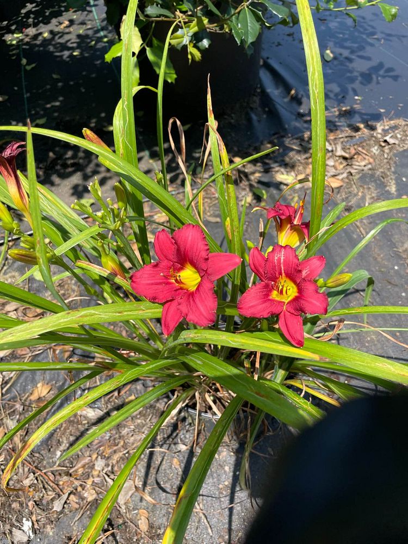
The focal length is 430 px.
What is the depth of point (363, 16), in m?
1.393
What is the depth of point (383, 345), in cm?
69.6
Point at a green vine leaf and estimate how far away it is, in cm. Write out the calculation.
Pixel: (248, 26)
Edges: (245, 7), (251, 43)
Size in the image = sqrt((251 - 245)^2 + (43 - 7)^2) = 36 px
Real size: about 5.8 cm
Depth = focal length * real size / size in the image = 430 * 5.8 / 36 = 69.3 cm
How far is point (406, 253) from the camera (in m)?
0.821
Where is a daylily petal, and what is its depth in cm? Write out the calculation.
Pixel: (155, 282)
Edges: (131, 275), (183, 291)
Size in the image = sqrt((183 - 131)^2 + (291 - 275)^2) = 54 px
Real size: about 5.4 cm
Depth = focal length * real size / size in the image = 430 * 5.4 / 54 = 43.0 cm
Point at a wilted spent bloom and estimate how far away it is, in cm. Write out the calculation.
Pixel: (289, 223)
Edges: (274, 204), (302, 241)
Size in the image = sqrt((302 - 274)^2 + (241 - 204)^2) = 46 px
Real size: about 5.3 cm
Depth = focal length * real size / size in the image = 430 * 5.3 / 46 = 49.5 cm
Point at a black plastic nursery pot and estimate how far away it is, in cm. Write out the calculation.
Pixel: (196, 74)
Edges: (141, 82), (260, 61)
Size in the image = sqrt((260 - 141)^2 + (82 - 61)^2) = 121 px
Real size: about 31.1 cm
Depth = focal length * real size / size in the image = 430 * 31.1 / 121 = 110.5 cm
